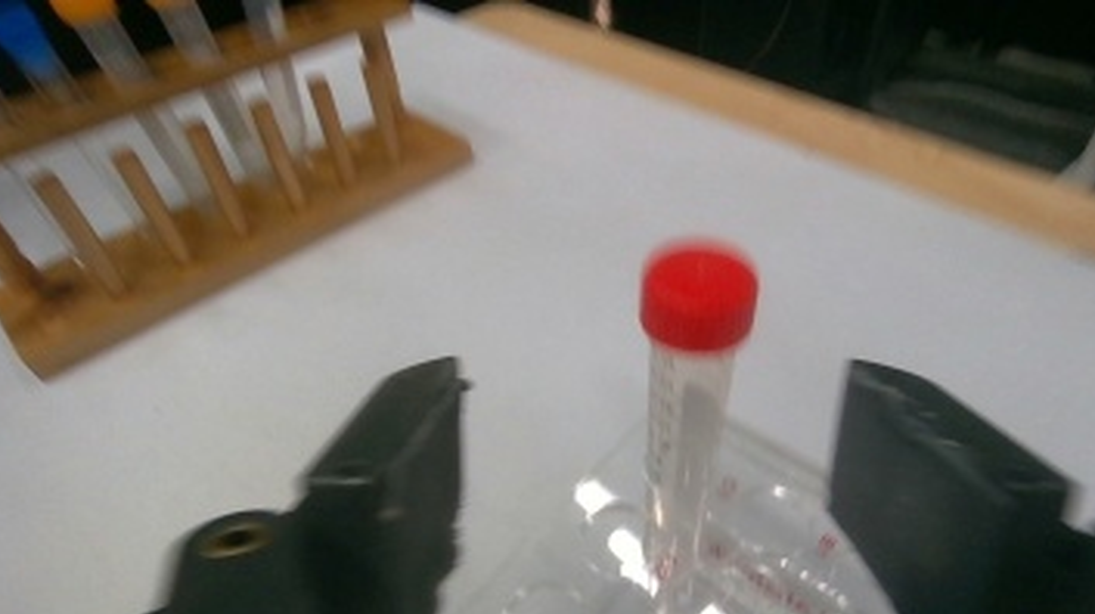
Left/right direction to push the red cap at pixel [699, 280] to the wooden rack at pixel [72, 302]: left.
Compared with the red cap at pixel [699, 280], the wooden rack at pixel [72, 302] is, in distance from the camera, farther.
